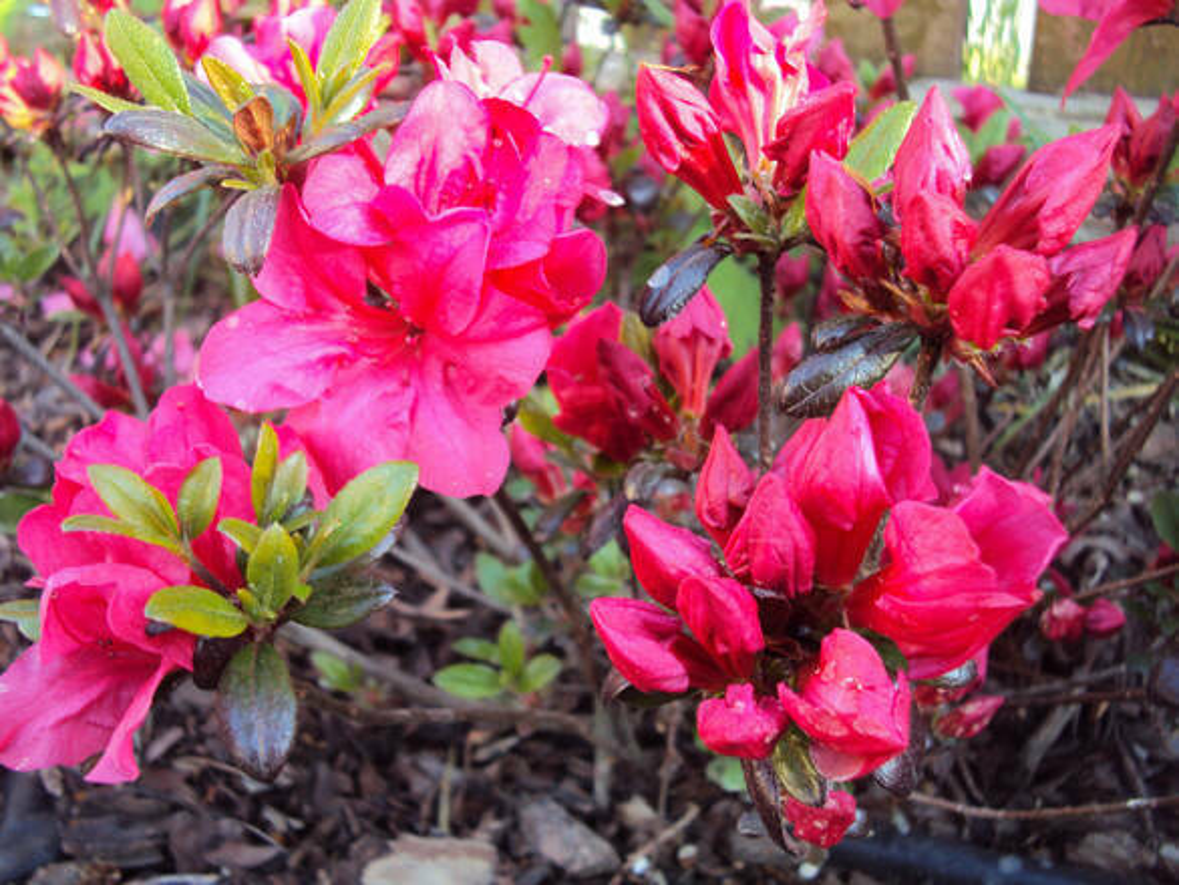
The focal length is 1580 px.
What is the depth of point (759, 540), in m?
0.292
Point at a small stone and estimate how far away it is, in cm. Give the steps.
Pixel: (566, 839)
Endpoints: (522, 811), (614, 869)
Apparent size = sqrt((614 - 522)^2 + (869 - 811)^2) = 109 px
Physical size: about 3.2 cm
Depth = focal length * physical size / apparent size = 1580 * 3.2 / 109 = 46.4 cm
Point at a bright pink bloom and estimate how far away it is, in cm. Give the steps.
Pixel: (381, 352)
Endpoints: (216, 324), (530, 385)
Apparent size = sqrt((530 - 216)^2 + (385 - 324)^2) = 320 px
Physical size: about 6.5 cm
Depth = focal length * physical size / apparent size = 1580 * 6.5 / 320 = 32.1 cm
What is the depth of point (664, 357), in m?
0.375
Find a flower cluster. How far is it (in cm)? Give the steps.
Pixel: (825, 586)
Endpoints: (620, 670), (1043, 497)
Apparent size = sqrt((1043 - 620)^2 + (670 - 497)^2) = 457 px
Physical size: about 8.5 cm
Depth = focal length * physical size / apparent size = 1580 * 8.5 / 457 = 29.4 cm
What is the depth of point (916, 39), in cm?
60.9
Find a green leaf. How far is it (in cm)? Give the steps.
Pixel: (174, 135)
Endpoints: (109, 119), (244, 155)
Apparent size = sqrt((244 - 109)^2 + (155 - 119)^2) = 140 px
Physical size: about 2.6 cm
Depth = focal length * physical size / apparent size = 1580 * 2.6 / 140 = 29.3 cm
